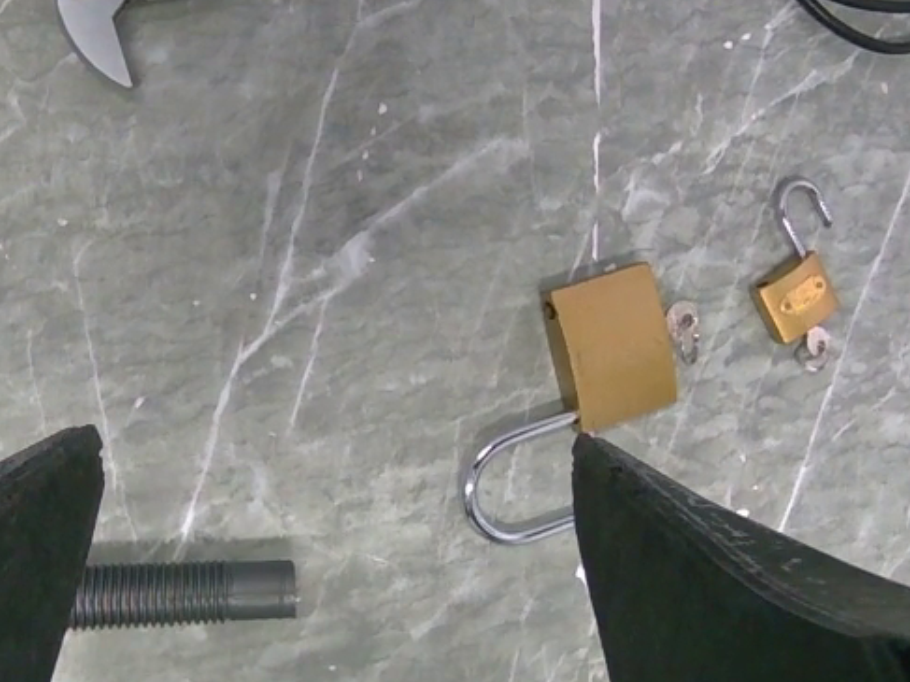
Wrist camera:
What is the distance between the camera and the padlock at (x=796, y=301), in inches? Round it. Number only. 15
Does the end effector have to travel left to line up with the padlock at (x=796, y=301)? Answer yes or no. No
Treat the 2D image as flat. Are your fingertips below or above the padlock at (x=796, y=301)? Below
